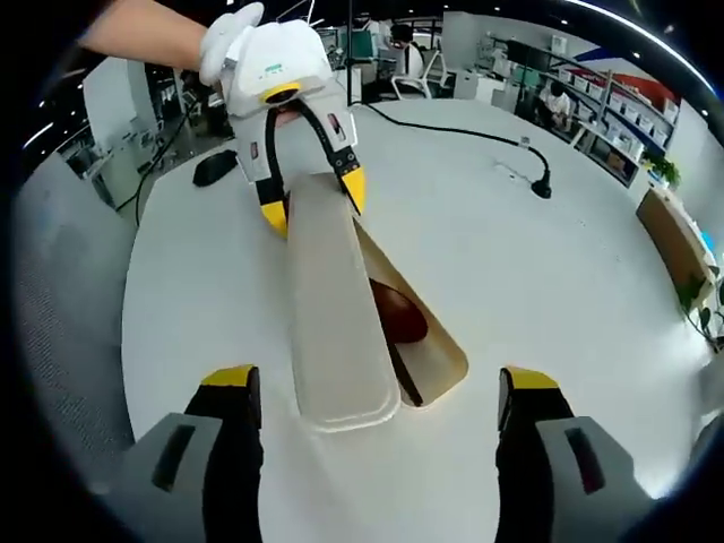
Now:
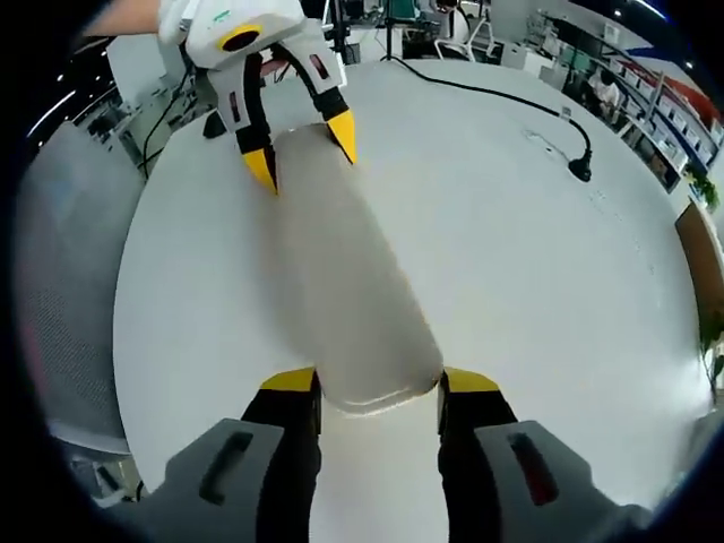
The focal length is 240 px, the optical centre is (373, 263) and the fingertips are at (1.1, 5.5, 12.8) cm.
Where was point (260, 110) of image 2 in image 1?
[275, 162]
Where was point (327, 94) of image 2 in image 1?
[342, 152]
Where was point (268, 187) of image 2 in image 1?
[283, 234]
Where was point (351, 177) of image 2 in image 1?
[359, 225]
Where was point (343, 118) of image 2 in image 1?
[355, 174]
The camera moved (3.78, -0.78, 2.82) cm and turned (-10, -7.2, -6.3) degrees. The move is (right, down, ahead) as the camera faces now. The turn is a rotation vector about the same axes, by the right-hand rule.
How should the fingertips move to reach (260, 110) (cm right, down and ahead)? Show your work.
Same point in image 1: (275, 162)
Lens distortion: too large to triangulate
Estimated depth ≈ 14.9 cm
Right of the camera ≈ -9.2 cm
Down from the camera ≈ -12.5 cm
Offset = (right, down, depth) - fingertips = (-9.2, -12.5, 14.9) - (1.1, 5.5, 12.8) = (-10.3, -18.0, 2.1) cm
Between the fingers? no
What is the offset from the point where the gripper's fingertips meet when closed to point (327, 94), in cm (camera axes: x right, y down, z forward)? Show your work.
Same point in image 1: (342, 152)
Lens distortion: too large to triangulate
Estimated depth ≈ 14.6 cm
Right of the camera ≈ -3.5 cm
Down from the camera ≈ -12.9 cm
Offset = (right, down, depth) - fingertips = (-3.5, -12.9, 14.6) - (1.1, 5.5, 12.8) = (-4.6, -18.4, 1.8) cm
Between the fingers? no
